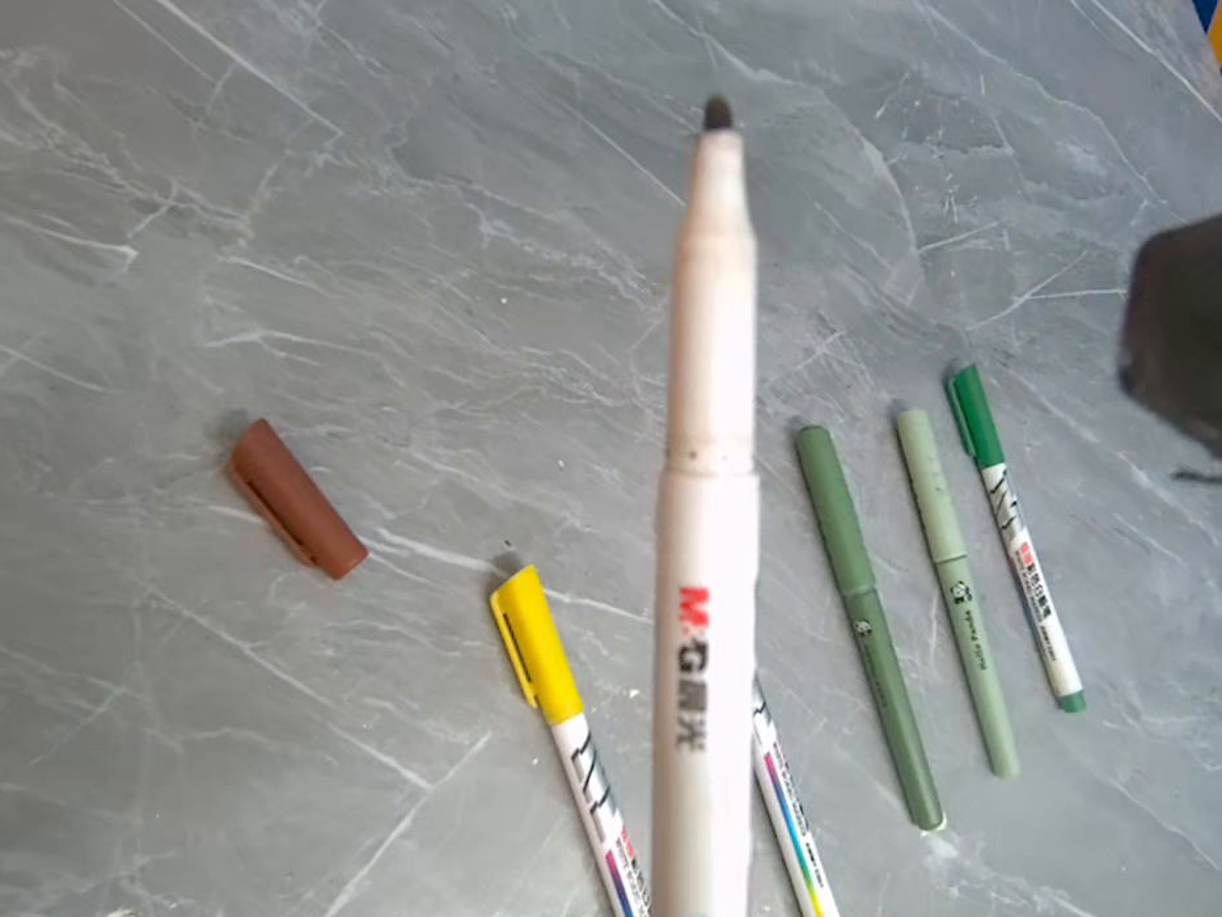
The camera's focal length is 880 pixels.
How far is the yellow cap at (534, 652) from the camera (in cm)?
23.2
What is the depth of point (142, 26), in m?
0.243
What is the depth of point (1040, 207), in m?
0.449
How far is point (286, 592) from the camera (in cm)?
22.7
